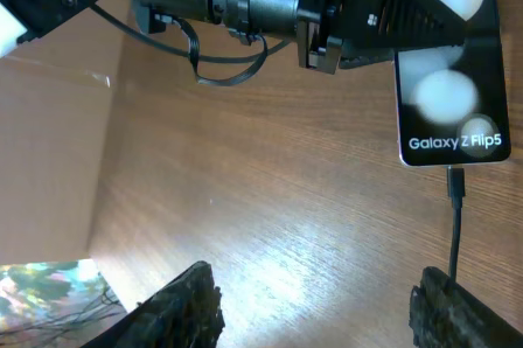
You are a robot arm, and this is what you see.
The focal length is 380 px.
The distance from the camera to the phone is 23.9 cm.
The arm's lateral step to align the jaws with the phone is 8.4 cm to the right.
